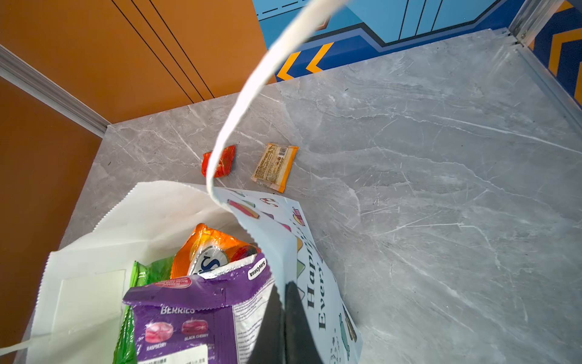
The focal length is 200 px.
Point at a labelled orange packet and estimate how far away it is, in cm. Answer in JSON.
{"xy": [275, 166], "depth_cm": 44.3}
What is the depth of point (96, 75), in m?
0.553
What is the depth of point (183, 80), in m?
0.580
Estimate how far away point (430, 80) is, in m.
0.455
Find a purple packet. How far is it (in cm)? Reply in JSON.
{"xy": [189, 318], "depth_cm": 14.3}
